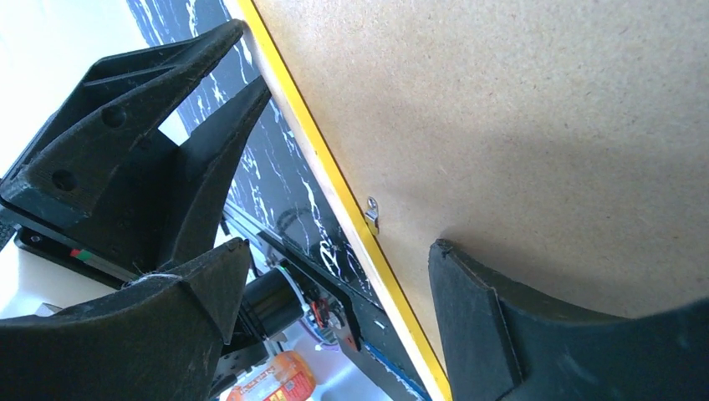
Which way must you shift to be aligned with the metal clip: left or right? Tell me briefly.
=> The side of the gripper that the metal clip is on is the right.
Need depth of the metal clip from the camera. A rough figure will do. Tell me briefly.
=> Along the camera's viewing axis, the metal clip is 18 cm out.
